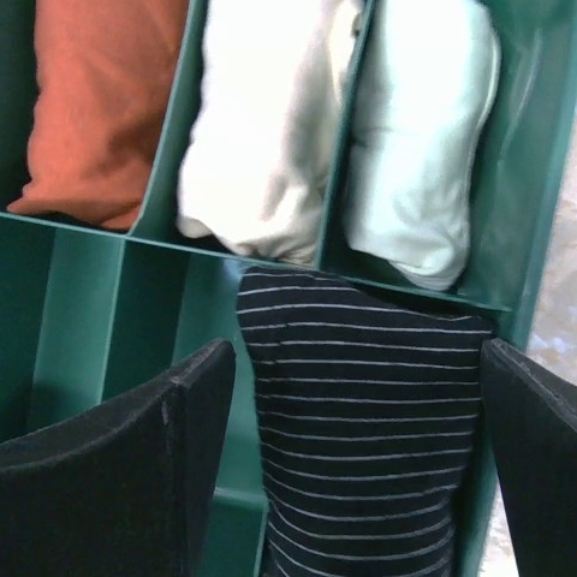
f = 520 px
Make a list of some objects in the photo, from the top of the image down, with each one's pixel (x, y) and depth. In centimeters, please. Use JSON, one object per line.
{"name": "orange folded cloth", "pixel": [106, 69], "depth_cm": 17.4}
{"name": "white folded cloth", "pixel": [428, 81], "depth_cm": 18.1}
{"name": "white folded cloth", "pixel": [257, 161], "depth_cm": 17.2}

